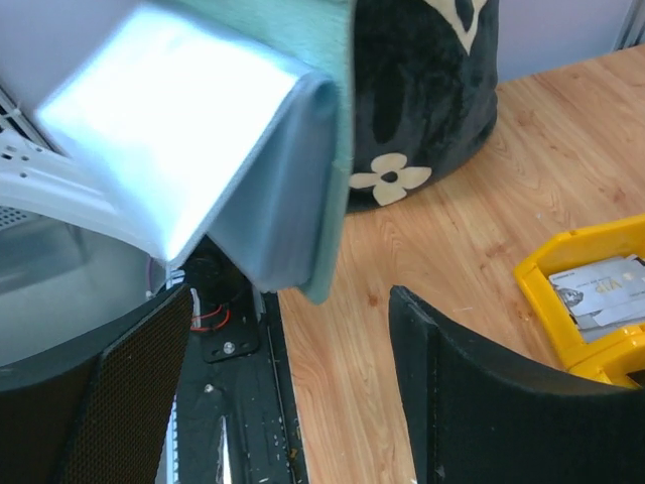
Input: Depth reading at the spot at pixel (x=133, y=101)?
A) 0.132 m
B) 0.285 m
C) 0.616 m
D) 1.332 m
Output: A)
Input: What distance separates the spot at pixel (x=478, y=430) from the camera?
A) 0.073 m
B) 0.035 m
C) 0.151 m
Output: A)
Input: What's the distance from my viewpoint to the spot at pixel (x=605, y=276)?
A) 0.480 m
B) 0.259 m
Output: A)
